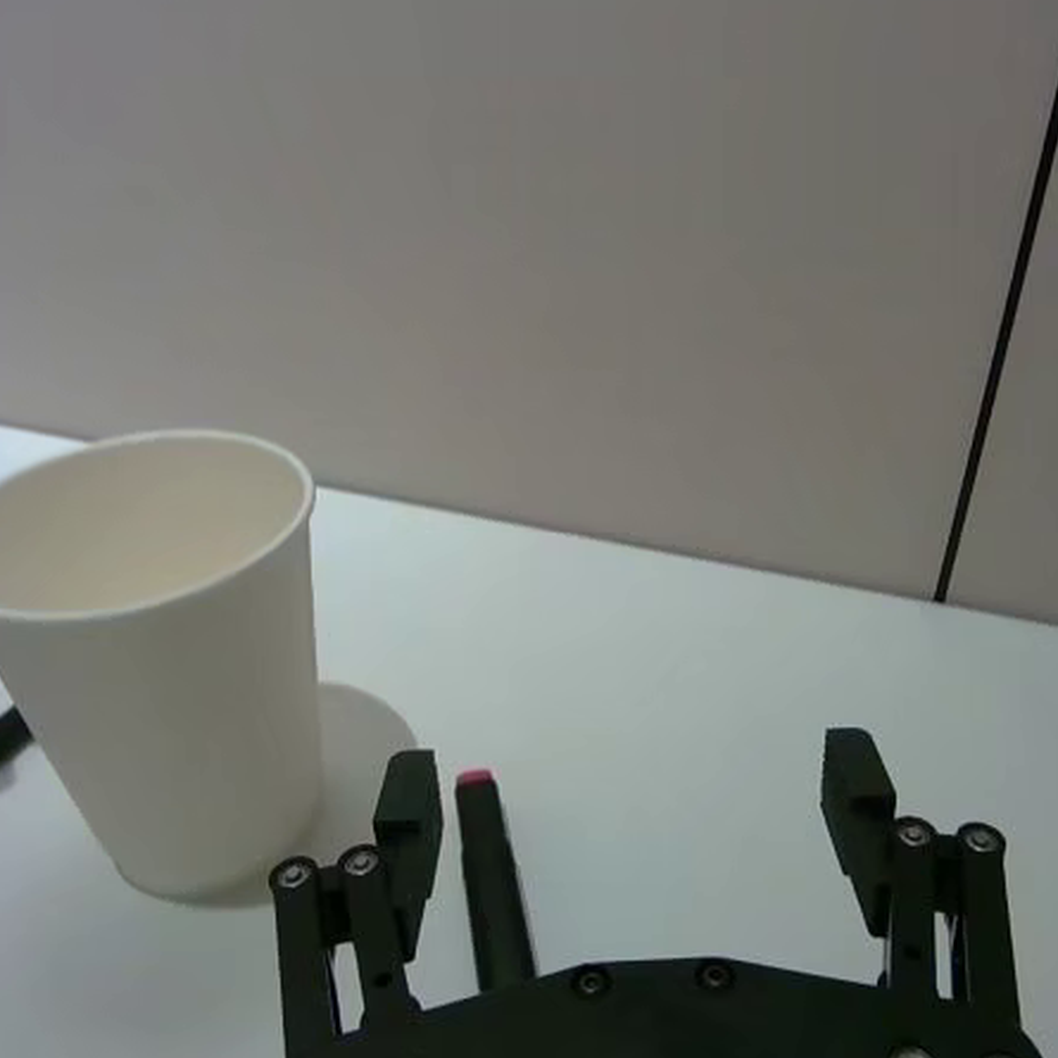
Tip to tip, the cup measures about 13 cm.
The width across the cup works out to 8 cm.
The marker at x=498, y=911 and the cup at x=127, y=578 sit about 15 cm from each other.
